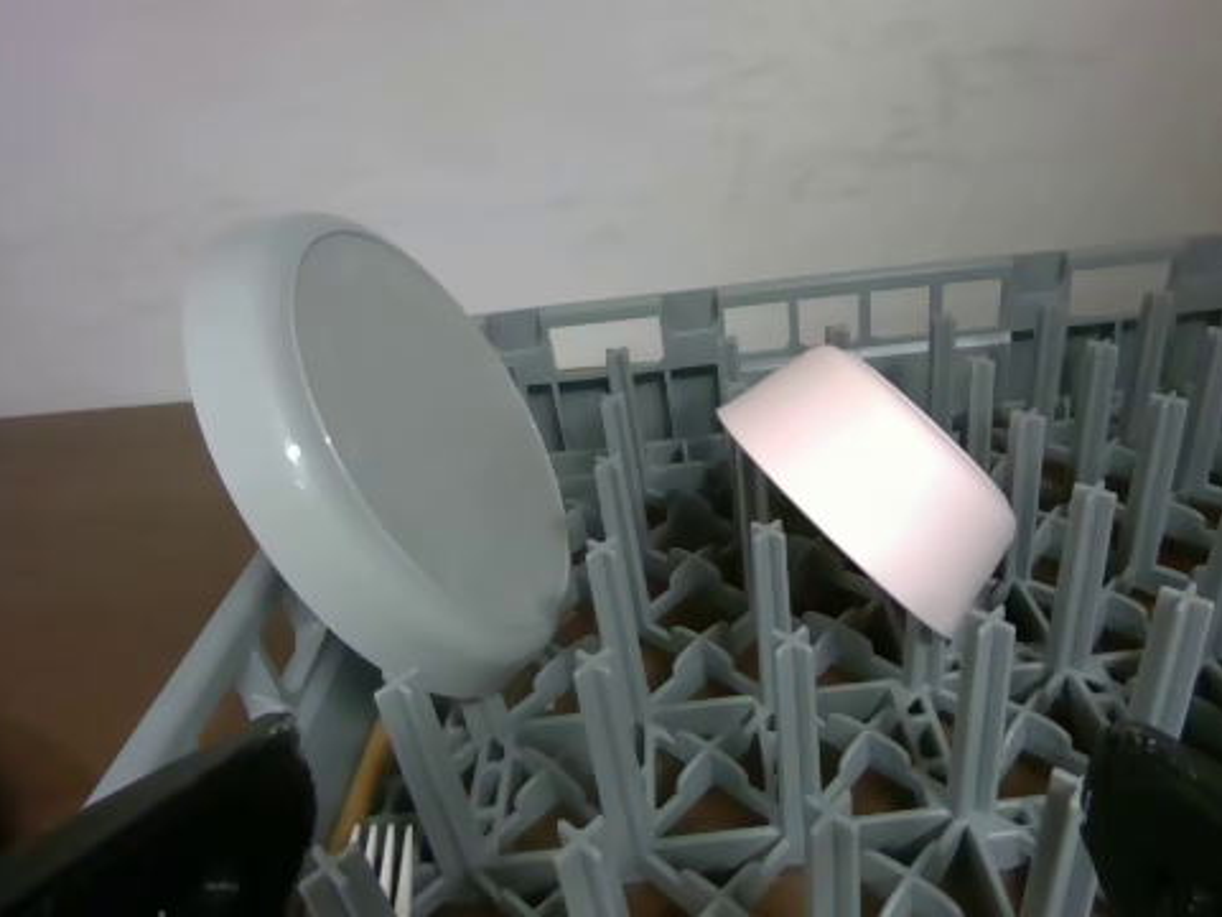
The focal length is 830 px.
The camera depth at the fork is 24.5 centimetres.
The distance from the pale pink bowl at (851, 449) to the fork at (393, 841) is 18.4 centimetres.
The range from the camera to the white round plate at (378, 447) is 24.7 centimetres.
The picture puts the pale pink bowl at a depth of 26.5 centimetres.
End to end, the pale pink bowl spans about 10.1 centimetres.
